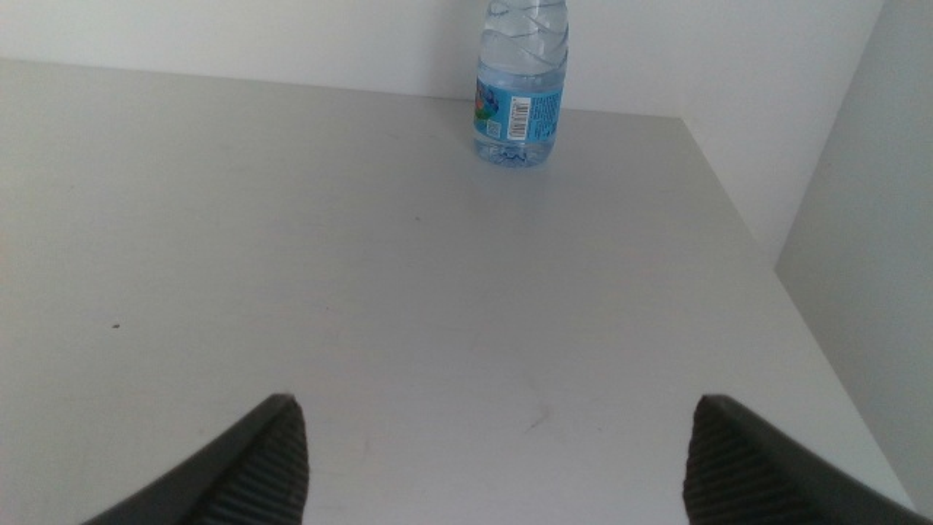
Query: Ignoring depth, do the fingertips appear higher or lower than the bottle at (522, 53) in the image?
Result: In the image, the fingertips appear lower than the bottle at (522, 53).
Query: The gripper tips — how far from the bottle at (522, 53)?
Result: The distance separating the bottle at (522, 53) from the fingertips is 39.9 centimeters.
